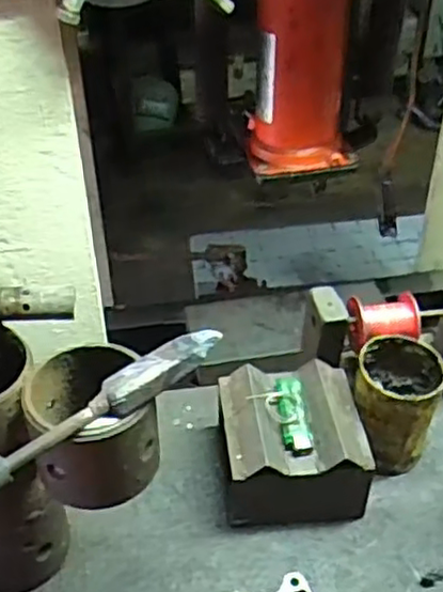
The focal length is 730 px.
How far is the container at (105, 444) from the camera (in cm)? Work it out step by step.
Endpoints: (90, 345), (90, 510)
Actual size ≈ 11.5 cm
Size in pixels = 510 - 345 = 165 px
Distance = focal length × actual size / size in pixels = 730 × 11.5 / 165 = 50.9 cm
